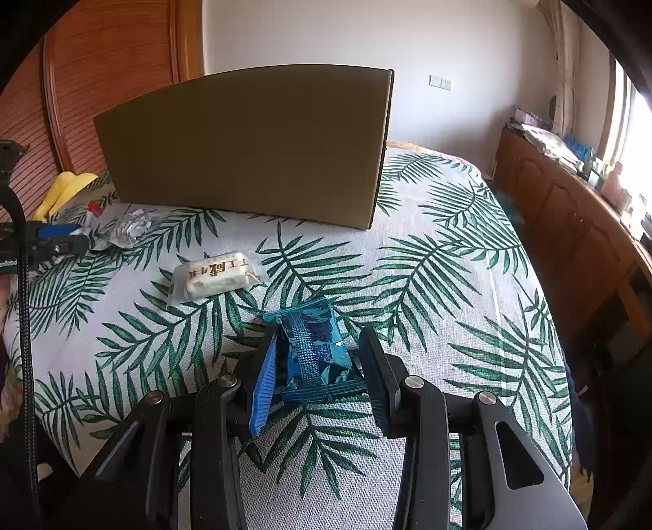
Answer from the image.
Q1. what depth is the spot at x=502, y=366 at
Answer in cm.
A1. 11.2 cm

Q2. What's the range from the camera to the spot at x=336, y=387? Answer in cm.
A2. 9.8 cm

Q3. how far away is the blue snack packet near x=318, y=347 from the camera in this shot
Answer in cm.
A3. 11.0 cm

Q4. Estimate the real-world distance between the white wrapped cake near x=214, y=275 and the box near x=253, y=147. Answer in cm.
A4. 9.5 cm

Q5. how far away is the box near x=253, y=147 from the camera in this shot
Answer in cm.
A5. 16.2 cm

